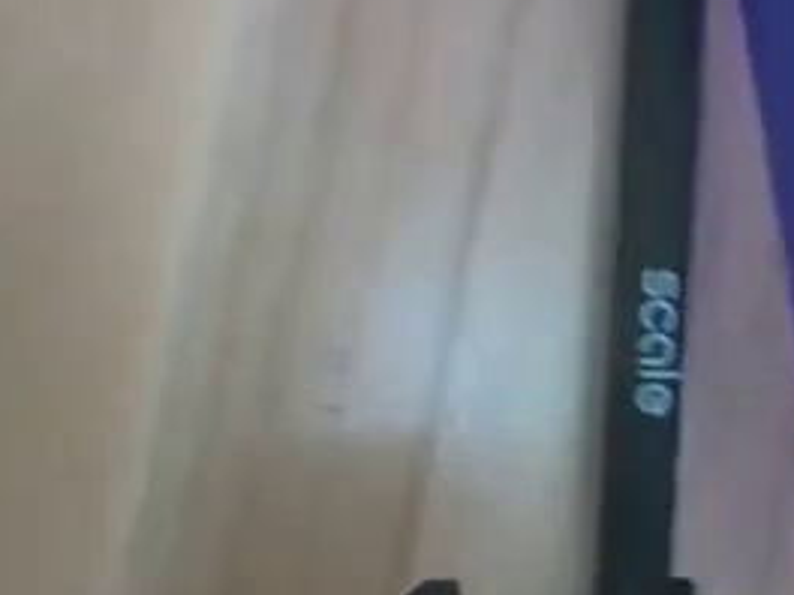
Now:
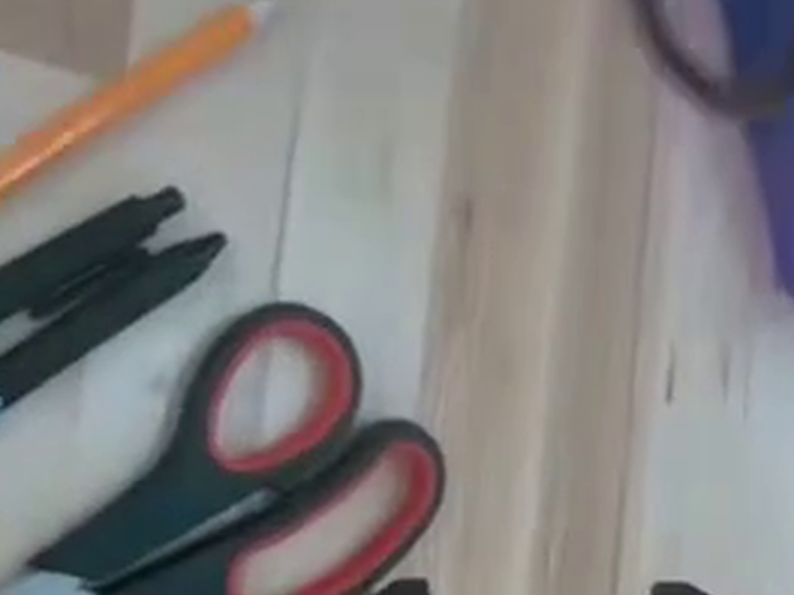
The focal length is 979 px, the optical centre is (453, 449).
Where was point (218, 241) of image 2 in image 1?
out of view
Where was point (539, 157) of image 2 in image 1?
[75, 298]
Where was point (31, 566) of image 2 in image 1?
out of view
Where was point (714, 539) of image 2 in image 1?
out of view
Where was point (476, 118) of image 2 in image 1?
out of view
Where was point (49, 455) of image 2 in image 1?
out of view
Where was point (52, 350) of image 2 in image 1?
out of view
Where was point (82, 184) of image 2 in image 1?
out of view
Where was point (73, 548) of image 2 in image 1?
out of view
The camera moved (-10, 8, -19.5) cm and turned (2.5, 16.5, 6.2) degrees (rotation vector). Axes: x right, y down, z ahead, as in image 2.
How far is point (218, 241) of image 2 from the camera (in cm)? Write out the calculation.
Match in image 1: out of view, so can't triangulate
Depth by eye ≈ 23.2 cm
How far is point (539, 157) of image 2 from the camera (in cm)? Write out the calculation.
Match in image 1: (75, 298)
Lens distortion: small
With the camera's turn undone = (75, 298) rotated by (-2.5, -16.5, -6.2) degrees = (-313, 385)
Disparity in x = -313 − 539 = -852 px
Pixels from centre = -313 − 453 = -766 px
Depth = (focal length × move right − pixels from centre × move ahead) ÷ disparity = (979 × (-10) − (-766) × (-19.5)) ÷ (-852) = (-9790 − 14937) ÷ (-852) = -24727 ÷ (-852) = 29.0 cm
